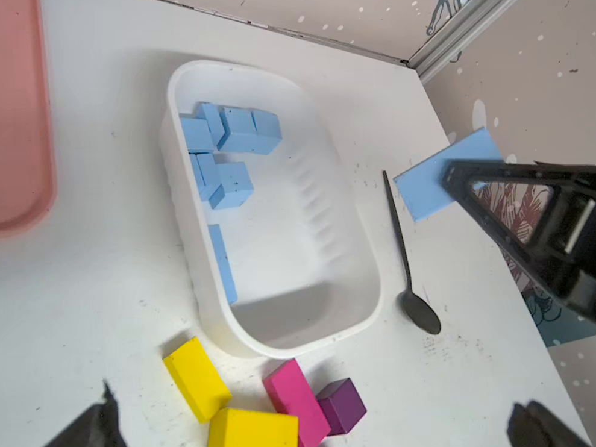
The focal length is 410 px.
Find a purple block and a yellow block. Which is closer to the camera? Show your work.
Purple block: at (341, 403), depth ≈ 32.7 cm
Yellow block: at (204, 390), depth ≈ 28.7 cm
Comparison: 28.7 < 32.7
Answer: yellow block
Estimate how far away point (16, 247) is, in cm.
27.2
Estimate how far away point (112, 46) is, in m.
0.39
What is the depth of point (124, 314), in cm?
29.2
